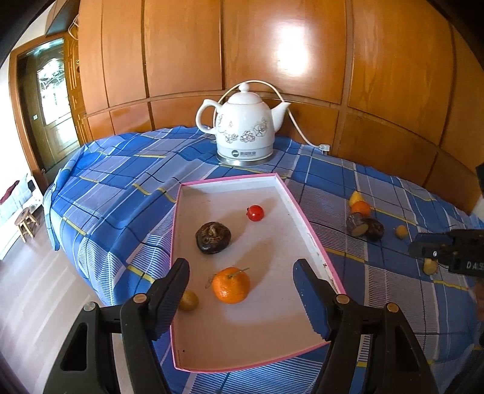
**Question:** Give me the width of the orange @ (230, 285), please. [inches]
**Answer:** About 1.7 inches.

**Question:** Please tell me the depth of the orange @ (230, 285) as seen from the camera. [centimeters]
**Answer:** Approximately 18.0 centimeters.

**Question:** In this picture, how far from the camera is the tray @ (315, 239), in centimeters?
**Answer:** I'd say 23.1 centimeters.

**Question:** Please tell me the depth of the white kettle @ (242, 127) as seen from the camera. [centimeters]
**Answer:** 38.2 centimeters, roughly.

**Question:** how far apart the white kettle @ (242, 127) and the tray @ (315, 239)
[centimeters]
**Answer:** Around 28.5 centimeters, point to point.

